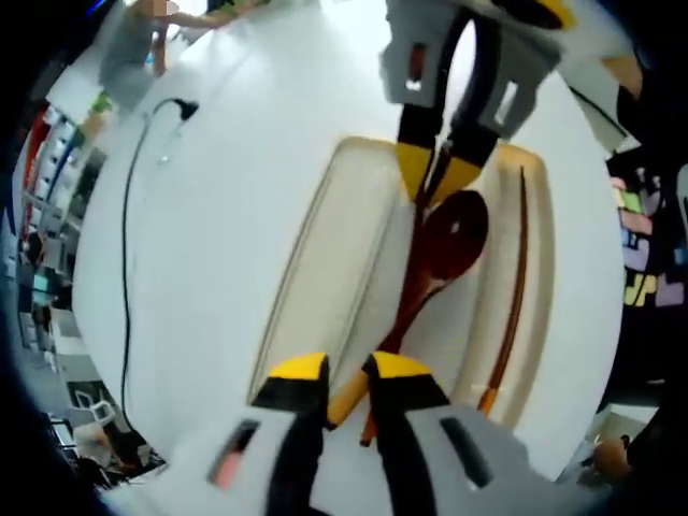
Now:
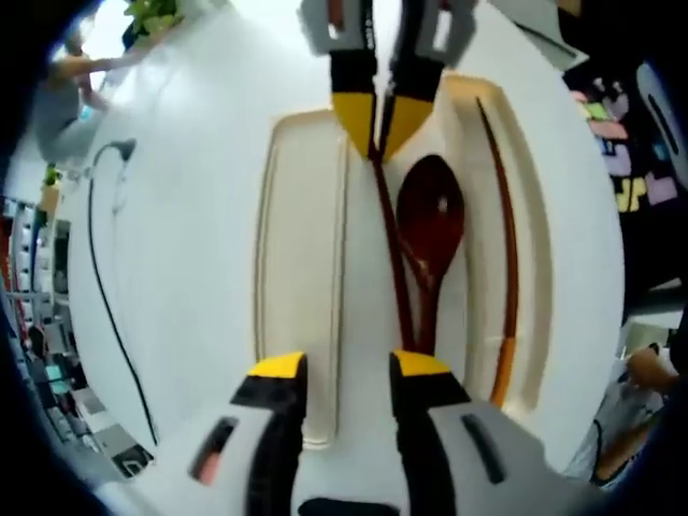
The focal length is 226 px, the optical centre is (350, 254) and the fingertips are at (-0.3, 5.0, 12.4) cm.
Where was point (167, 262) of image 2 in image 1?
[201, 228]
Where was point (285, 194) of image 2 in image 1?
[332, 206]
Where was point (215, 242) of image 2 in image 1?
[256, 226]
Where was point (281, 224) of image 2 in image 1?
[322, 231]
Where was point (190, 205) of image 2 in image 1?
[240, 185]
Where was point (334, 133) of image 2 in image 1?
[390, 166]
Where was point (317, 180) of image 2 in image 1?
[365, 203]
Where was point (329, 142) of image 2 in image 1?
[384, 172]
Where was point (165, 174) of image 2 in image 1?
[222, 146]
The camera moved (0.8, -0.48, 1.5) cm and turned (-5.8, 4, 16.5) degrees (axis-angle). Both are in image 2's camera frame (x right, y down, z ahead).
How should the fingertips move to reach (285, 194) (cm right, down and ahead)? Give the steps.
Same point in image 1: (332, 206)
Lens distortion: too large to triangulate
Depth ~ 13.8 cm
Right of the camera ~ -4.2 cm
Down from the camera ~ -3.9 cm
From the fingertips = (right, down, depth) - fingertips = (-4.2, -3.9, 13.8) - (-0.3, 5.0, 12.4) = (-3.9, -8.9, 1.4) cm
Between the fingers? no
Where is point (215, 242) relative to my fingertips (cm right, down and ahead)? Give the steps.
Same point in image 1: (256, 226)
Lens distortion: too large to triangulate
Depth ~ 14.4 cm
Right of the camera ~ -9.9 cm
Down from the camera ~ -0.9 cm
From the fingertips = (right, down, depth) - fingertips = (-9.9, -0.9, 14.4) - (-0.3, 5.0, 12.4) = (-9.6, -5.9, 2.0) cm
Between the fingers? no
